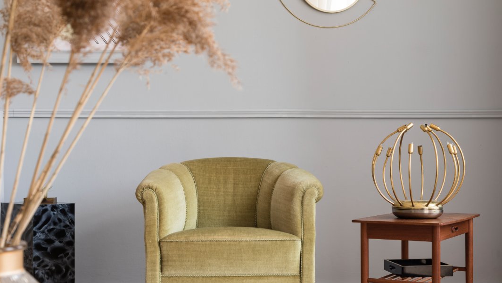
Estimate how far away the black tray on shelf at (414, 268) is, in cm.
230.9
